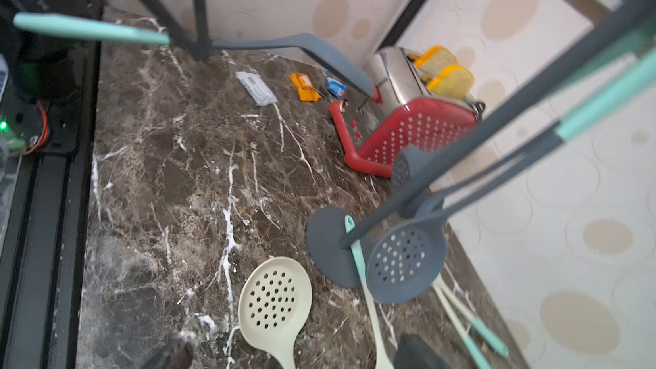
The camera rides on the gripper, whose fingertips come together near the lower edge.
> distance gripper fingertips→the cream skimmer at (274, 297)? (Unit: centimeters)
about 25.1 centimeters
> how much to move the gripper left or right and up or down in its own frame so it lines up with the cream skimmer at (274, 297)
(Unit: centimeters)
left: 2.8 centimeters; down: 16.7 centimeters
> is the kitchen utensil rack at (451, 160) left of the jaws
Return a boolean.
false
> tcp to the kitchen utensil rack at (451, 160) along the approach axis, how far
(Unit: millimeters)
about 211 millimeters
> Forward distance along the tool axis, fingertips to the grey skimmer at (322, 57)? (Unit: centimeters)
about 21.6 centimeters
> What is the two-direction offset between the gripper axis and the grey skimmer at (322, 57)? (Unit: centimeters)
right: 2.4 centimeters; up: 8.6 centimeters
